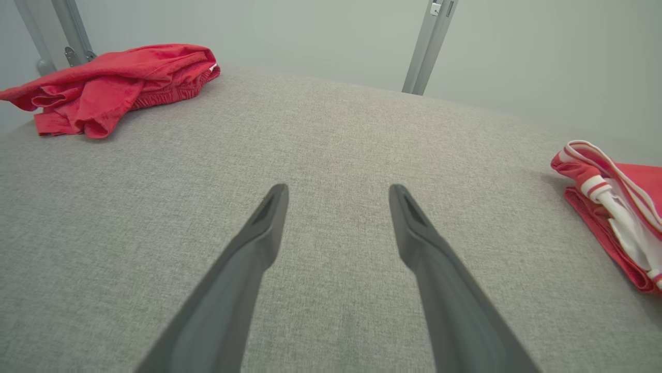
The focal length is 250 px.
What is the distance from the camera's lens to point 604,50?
2.074ft

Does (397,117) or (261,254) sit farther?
(397,117)

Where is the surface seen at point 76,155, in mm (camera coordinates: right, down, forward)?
(-234, -21, 222)

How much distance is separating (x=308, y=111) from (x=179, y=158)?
160 millimetres

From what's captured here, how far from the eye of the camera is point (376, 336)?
0.501ft

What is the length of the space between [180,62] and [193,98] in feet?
0.155

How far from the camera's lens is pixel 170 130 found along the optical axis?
0.264 meters

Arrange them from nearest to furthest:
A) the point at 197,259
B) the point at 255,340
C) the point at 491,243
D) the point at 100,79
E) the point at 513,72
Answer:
the point at 255,340 → the point at 197,259 → the point at 491,243 → the point at 100,79 → the point at 513,72

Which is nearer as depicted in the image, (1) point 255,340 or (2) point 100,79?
(1) point 255,340

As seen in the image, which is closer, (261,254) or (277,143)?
(261,254)

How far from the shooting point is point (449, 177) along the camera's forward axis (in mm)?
256

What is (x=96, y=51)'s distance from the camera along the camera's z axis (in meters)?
0.750

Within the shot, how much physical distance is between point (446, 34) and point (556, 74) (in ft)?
1.143

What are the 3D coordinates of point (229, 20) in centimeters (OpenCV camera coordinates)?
(-27.3, -43.0, 67.5)

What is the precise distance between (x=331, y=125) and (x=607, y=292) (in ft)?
0.957

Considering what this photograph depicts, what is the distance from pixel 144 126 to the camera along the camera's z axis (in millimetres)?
263

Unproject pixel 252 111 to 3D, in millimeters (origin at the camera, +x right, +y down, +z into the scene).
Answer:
(-96, -82, 309)

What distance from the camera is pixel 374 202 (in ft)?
0.724

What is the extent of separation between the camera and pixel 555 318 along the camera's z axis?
0.169m

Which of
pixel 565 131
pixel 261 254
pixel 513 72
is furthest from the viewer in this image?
pixel 513 72

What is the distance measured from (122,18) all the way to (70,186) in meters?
0.778

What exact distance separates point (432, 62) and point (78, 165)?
2.553 feet

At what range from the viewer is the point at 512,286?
18.1 cm
